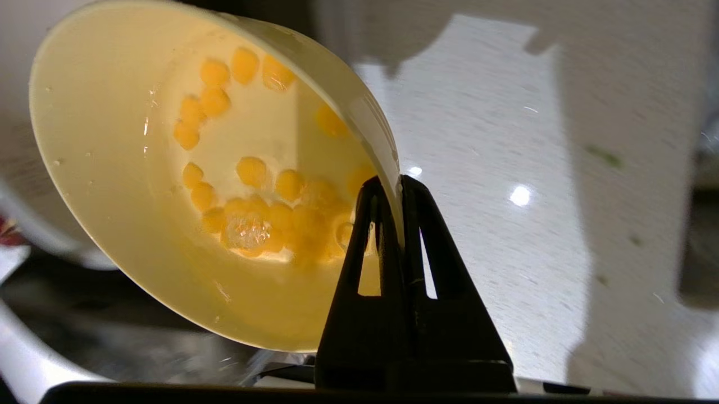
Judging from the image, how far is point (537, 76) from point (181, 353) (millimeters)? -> 337 millimeters
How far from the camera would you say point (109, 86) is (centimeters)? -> 12.6 centimeters
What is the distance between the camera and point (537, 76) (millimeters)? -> 270 millimeters
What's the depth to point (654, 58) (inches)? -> 9.6 inches
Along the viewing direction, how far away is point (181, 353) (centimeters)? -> 26.8 centimeters
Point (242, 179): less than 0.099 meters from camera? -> no
